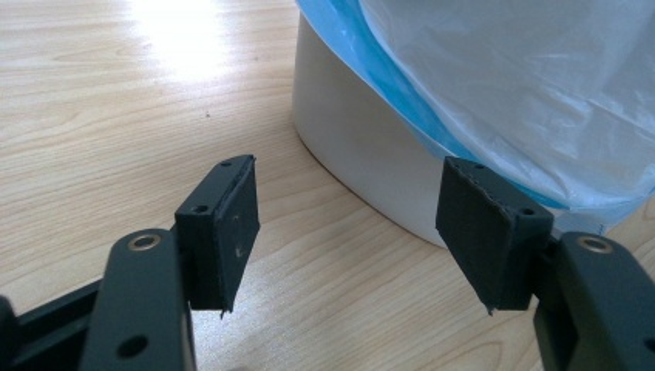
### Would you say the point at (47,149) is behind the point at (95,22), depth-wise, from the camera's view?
no

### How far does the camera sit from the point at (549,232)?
7.4 centimeters

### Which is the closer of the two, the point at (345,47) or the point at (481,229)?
the point at (481,229)

